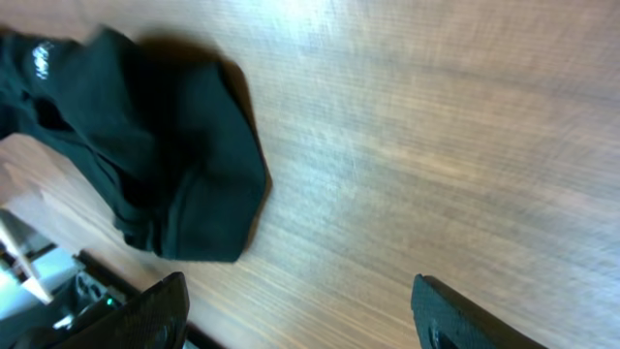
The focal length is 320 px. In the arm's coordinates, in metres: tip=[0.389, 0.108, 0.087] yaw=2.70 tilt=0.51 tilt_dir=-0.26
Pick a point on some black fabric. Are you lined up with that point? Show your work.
Black fabric: pixel (137, 115)
Going straight down, the gripper lands at: (396, 157)
Offset right in the picture: about -0.157 m
Offset up in the picture: about 0.010 m
Picture right, in the arm's axes = (cos(yaw), sin(yaw)) = (cos(2.70), sin(2.70)) = (-0.904, 0.427)
Picture up, in the arm's axes = (-sin(yaw), cos(yaw)) = (-0.427, -0.904)
Move = offset right * picture right + offset up * picture up = -0.157 * (-0.904, 0.427) + 0.010 * (-0.427, -0.904) = (0.138, -0.076) m
Goal = tip + move = (0.389, 0.108) + (0.138, -0.076) = (0.527, 0.032) m
Length of the move = sqrt(0.138^2 + (-0.076)^2) = 0.158 m
Lined up (within 0.02 m)? 0.158 >= 0.02, so no
